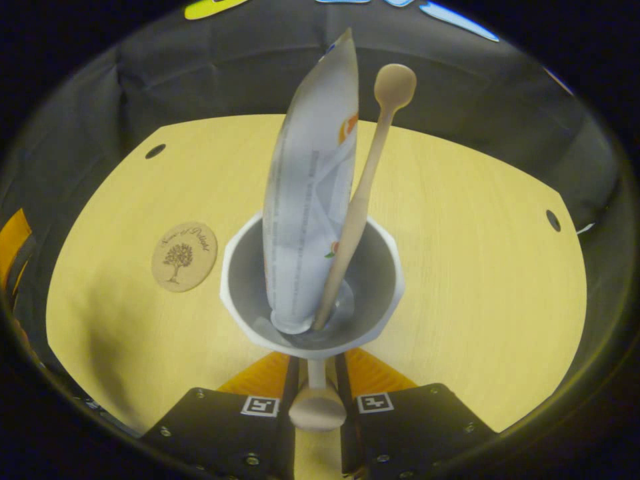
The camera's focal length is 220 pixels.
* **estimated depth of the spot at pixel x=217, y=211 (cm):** 24.7
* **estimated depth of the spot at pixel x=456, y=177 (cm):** 28.2
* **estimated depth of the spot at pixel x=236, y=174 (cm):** 28.1
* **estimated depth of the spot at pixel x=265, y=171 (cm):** 28.2
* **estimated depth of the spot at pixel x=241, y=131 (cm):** 35.2
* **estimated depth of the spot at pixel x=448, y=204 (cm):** 25.2
